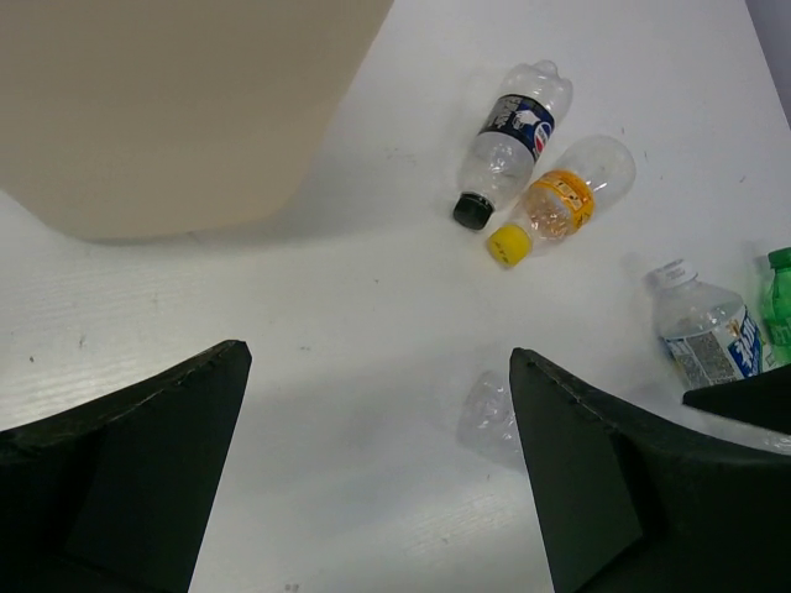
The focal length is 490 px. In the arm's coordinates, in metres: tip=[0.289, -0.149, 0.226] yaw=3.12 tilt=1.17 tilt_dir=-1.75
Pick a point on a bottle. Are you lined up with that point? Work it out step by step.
Bottle: at (534, 101)
Spot straight below the gripper: (280, 396)
Error right in the picture ≈ 0.178 m
Error up in the picture ≈ 0.240 m
Picture right, in the arm's axes = (cos(yaw), sin(yaw)) = (cos(3.12), sin(3.12)) = (-1.000, 0.022)
Picture up, in the arm's axes = (-sin(yaw), cos(yaw)) = (-0.022, -1.000)
Move = error right × picture right + error up × picture up = 0.178 × (-1.000, 0.022) + 0.240 × (-0.022, -1.000) = (-0.183, -0.236) m
New position = tip + move = (0.289, -0.149) + (-0.183, -0.236) = (0.106, -0.385) m
Length of the move = √((-0.183)² + (-0.236)²) = 0.299 m
Lined up (within 0.02 m)? 0.299 ≥ 0.02, so no
